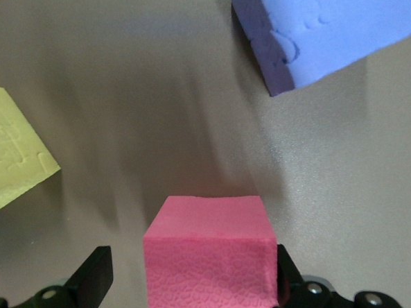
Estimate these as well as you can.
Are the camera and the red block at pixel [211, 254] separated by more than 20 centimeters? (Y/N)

N

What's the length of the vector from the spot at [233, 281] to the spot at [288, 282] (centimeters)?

2.4 centimeters

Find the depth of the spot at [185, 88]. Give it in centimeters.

16.2 centimeters

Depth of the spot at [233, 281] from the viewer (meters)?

0.120 meters

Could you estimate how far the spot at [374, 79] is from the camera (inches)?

6.0 inches

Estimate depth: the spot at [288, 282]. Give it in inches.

4.5 inches

